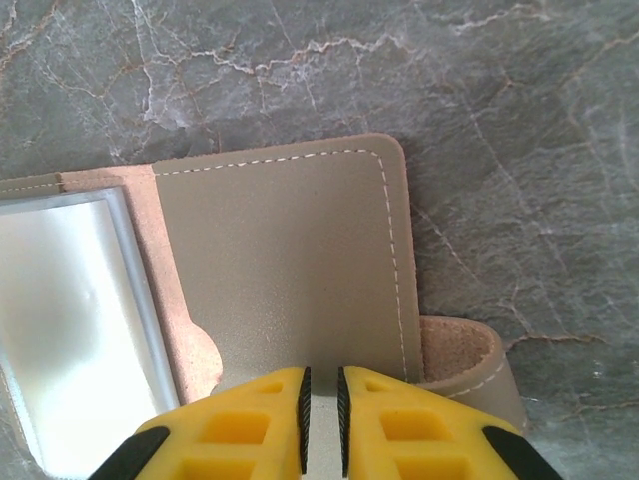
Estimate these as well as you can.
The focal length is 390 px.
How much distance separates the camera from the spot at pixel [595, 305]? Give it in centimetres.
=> around 7.5 centimetres
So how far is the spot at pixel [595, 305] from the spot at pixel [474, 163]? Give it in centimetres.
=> around 3.6 centimetres
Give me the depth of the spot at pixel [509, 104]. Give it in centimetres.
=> around 7.1 centimetres
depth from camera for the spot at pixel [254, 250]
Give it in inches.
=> around 3.6 inches
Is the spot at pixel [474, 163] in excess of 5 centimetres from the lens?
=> yes
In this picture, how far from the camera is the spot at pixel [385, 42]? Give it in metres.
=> around 0.075 metres
